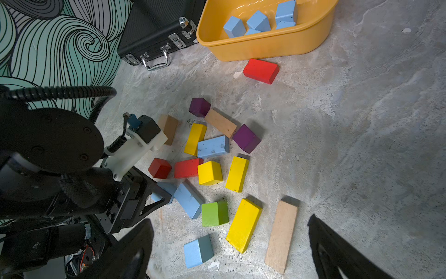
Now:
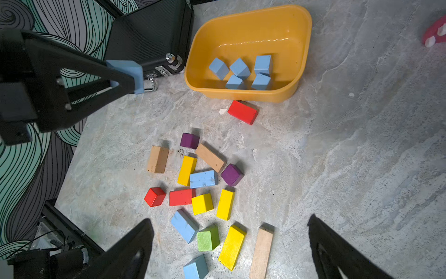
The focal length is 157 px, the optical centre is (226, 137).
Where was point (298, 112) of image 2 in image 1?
[330, 62]
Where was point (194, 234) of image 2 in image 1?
[199, 209]
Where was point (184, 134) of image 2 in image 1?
[193, 99]
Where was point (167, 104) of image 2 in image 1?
[179, 76]
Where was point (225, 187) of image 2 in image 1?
[237, 155]
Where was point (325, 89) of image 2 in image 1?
[367, 31]
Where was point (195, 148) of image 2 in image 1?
[205, 114]
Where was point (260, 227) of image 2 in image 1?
[281, 201]
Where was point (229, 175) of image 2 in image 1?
[242, 136]
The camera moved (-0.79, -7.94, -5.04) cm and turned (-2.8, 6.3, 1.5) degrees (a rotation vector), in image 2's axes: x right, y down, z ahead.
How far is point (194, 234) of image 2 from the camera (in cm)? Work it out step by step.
Match in image 1: (199, 209)
Lens distortion: small, but non-square pixels can throw off triangulation
Depth by eye ≈ 31.8 cm
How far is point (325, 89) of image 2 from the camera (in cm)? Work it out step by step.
Match in image 1: (367, 31)
Lens distortion: small, but non-square pixels can throw off triangulation
Depth by eye ≈ 29.5 cm
